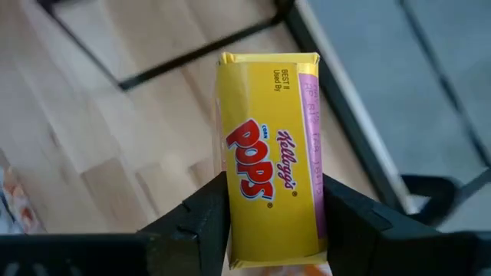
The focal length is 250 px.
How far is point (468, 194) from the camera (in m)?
1.334
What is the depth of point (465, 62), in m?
1.438
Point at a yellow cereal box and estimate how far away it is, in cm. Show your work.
Position in the image: (266, 83)
Opposite edges: (225, 160), (320, 156)
Apparent size = √((320 − 225)² + (160 − 156)²) = 95 px
Physical size ≈ 3.2 cm
Distance = focal length × physical size / apparent size = 250 × 3.2 / 95 = 8.4 cm
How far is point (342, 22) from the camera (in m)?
1.245
